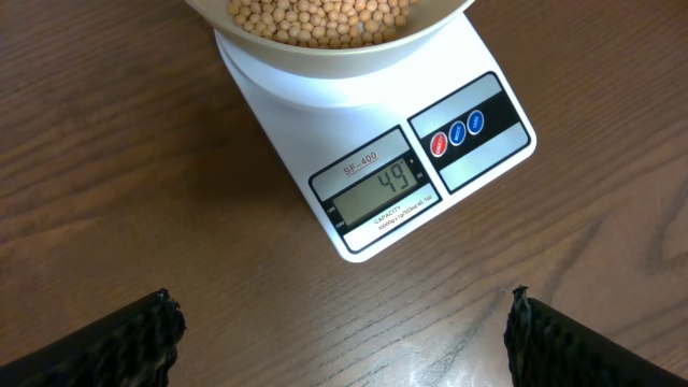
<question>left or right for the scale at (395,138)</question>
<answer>Right</answer>
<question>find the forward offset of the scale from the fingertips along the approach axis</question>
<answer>139 mm</answer>
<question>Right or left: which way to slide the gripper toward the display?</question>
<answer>Right</answer>
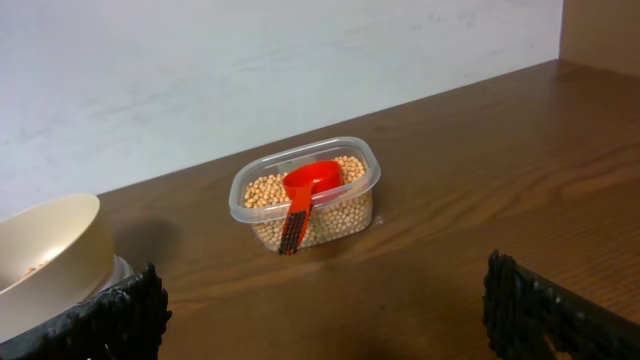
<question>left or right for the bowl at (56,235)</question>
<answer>Left</answer>
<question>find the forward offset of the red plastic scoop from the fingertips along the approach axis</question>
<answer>251 mm</answer>
